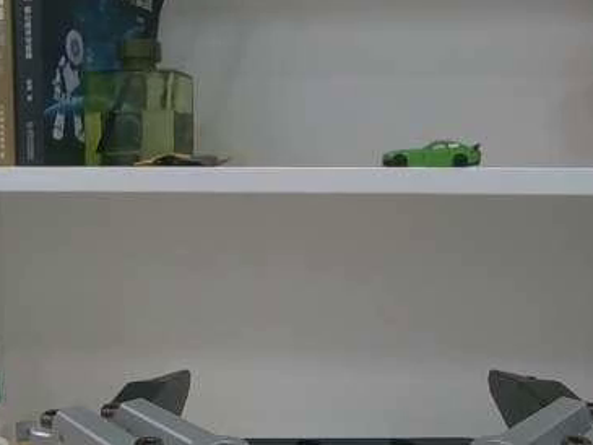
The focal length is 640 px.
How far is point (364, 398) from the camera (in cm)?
70.4
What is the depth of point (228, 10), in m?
0.682
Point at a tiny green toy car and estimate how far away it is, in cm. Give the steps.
Location: (444, 153)
Edge pixels: (385, 153), (481, 153)
Size in pixels = 481 - 385 = 96 px
True size ≈ 7.9 cm
Depth = focal length * true size / size in pixels = 640 * 7.9 / 96 = 52.7 cm
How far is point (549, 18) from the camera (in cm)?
64.6
